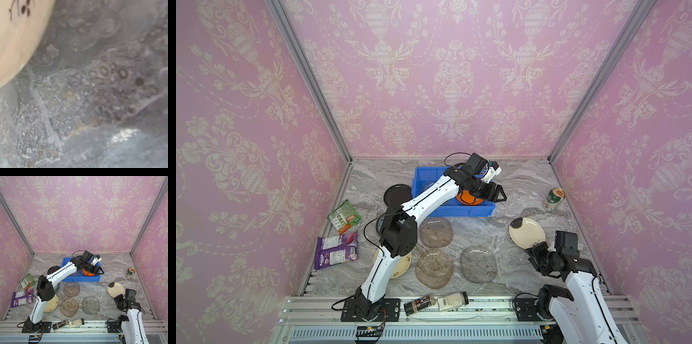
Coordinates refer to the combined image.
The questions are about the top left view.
| shallower of the spot at pixel (83, 90) and the spot at pixel (25, 161) | spot at pixel (83, 90) |
| depth to the spot at pixel (4, 94) (cm) | 12.3 |
| the spot at pixel (40, 135) depth (cm) | 12.8 |
| camera-to-spot at pixel (125, 144) distance (cm) | 11.0 |
| line length the spot at pixel (83, 90) to the spot at pixel (4, 94) (cm) | 4.9 |
| d(the spot at pixel (80, 118), the spot at pixel (25, 161)) (cm) | 5.8 |
